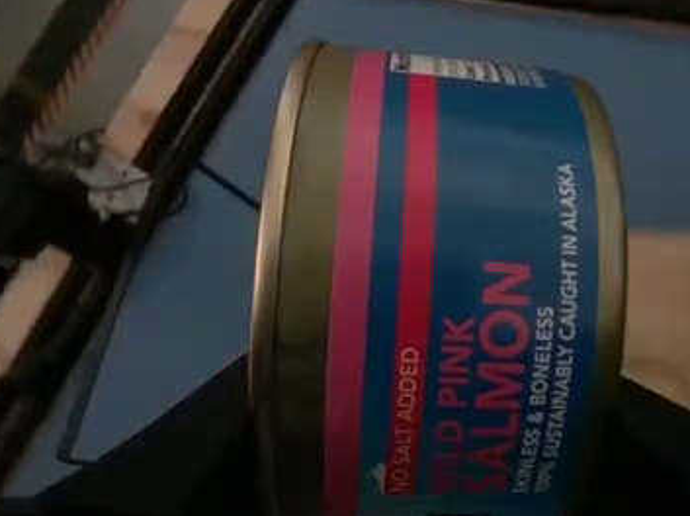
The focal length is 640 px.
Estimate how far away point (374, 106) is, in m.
0.080
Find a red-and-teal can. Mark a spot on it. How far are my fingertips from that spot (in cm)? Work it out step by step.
Where the fingertips would meet: pixel (414, 362), depth ≈ 10.9 cm
Red-and-teal can: pixel (440, 300), depth ≈ 7.3 cm
Forward = object depth - fingertip depth = 7.3 - 10.9 = -3.6 cm
Right of the fingertips ≈ 0.0 cm
Down from the fingertips ≈ -1.3 cm
Distance = sqrt(forward^2 + right^2 + down^2) = sqrt((-3.6)^2 + 0.0^2 + (-1.3)^2) = 3.8 cm
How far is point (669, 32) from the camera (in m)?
0.464
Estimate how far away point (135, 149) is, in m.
0.689
